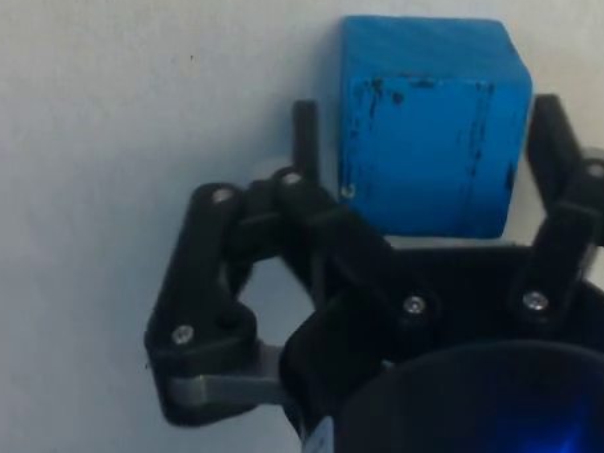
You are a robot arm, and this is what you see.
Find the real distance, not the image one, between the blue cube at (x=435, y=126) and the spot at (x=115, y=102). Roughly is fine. 11 centimeters
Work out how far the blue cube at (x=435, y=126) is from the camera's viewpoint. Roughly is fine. 21 centimeters
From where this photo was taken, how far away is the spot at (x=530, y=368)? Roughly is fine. 12 centimeters
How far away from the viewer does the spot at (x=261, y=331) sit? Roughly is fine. 32 centimeters
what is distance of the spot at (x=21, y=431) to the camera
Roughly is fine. 35 centimeters
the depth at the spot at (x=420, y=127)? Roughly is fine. 21 centimeters
